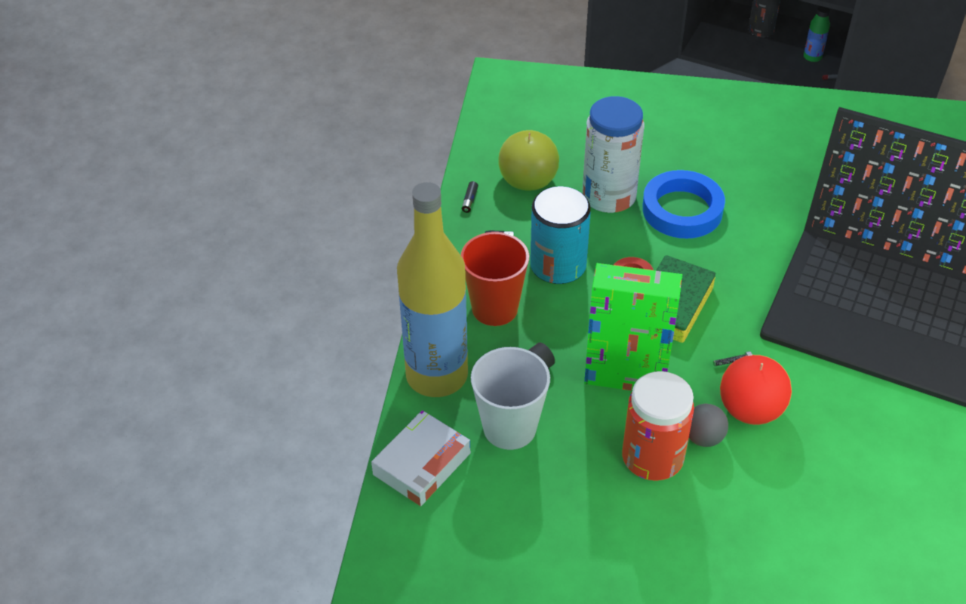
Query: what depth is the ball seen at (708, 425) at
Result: 4.7 feet
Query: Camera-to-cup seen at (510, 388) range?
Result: 4.8 feet
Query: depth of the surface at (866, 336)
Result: 5.1 feet
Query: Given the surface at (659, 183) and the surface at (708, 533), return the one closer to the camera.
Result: the surface at (708, 533)
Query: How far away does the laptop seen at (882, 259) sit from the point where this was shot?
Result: 5.4 feet
